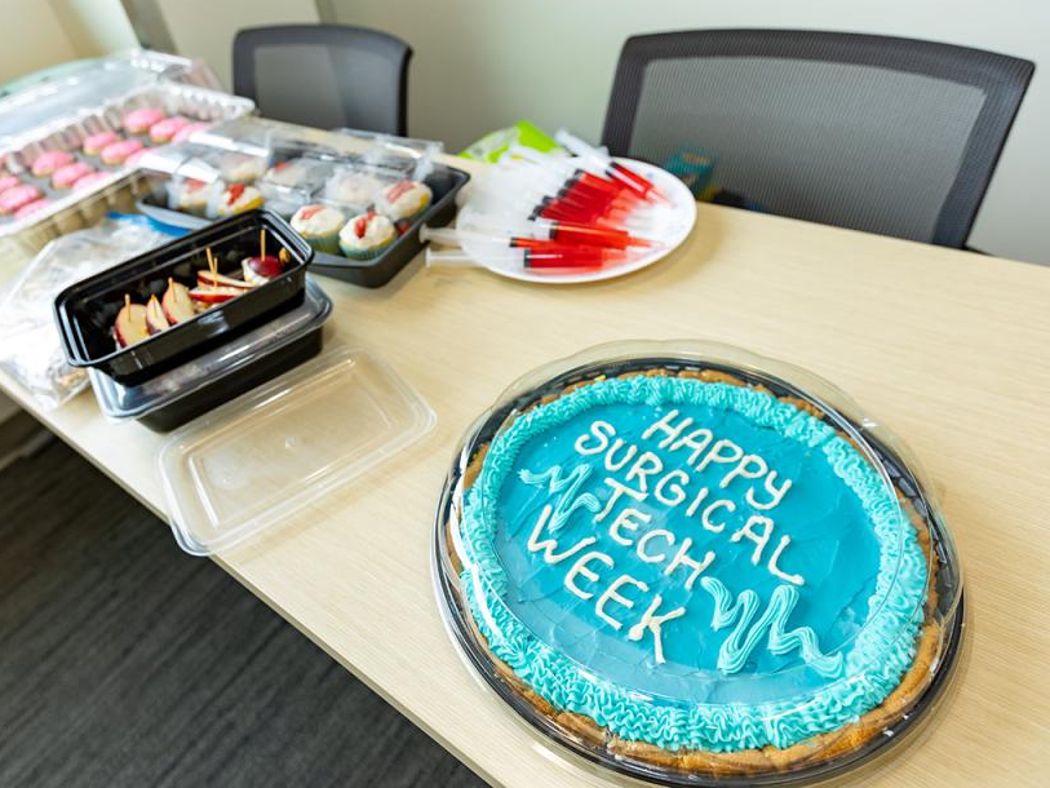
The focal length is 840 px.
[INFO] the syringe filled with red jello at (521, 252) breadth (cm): 2.6
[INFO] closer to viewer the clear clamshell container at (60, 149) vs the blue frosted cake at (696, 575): blue frosted cake
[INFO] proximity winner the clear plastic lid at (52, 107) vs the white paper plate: white paper plate
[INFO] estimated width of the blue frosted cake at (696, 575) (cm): 28.2
